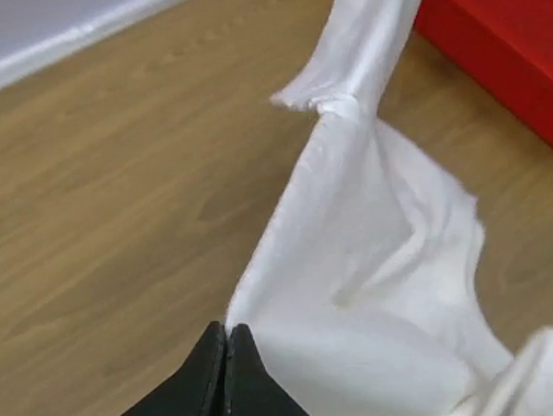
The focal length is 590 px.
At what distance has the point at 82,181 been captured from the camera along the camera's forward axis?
53.6 centimetres

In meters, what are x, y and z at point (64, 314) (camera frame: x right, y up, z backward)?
(-0.175, -0.087, -0.472)

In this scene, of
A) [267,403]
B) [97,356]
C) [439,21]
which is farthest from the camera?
[439,21]

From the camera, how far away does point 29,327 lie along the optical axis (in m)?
0.464

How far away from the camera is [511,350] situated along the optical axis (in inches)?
19.25

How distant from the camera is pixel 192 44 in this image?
63.0 cm

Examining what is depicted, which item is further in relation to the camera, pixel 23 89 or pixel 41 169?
pixel 23 89

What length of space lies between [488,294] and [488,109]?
0.674 feet

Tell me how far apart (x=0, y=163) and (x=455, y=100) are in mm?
450

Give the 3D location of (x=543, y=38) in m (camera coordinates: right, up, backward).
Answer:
(0.290, 0.183, -0.670)

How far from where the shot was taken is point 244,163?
0.560m

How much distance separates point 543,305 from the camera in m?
0.513

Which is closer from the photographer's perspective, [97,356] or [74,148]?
[97,356]

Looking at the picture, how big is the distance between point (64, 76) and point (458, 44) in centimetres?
39.8

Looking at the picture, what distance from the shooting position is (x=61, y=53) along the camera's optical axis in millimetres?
611

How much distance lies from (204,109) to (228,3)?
147mm

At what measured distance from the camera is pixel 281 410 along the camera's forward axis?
8.9cm

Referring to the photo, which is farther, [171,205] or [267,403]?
[171,205]

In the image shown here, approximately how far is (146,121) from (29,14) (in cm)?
15.8

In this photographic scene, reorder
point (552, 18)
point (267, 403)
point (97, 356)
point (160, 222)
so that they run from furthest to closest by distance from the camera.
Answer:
point (552, 18) > point (160, 222) > point (97, 356) > point (267, 403)

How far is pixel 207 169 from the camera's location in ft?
1.818

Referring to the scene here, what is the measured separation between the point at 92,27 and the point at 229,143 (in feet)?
0.673

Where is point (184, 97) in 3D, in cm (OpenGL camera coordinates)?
(-9.2, 10.9, -59.4)
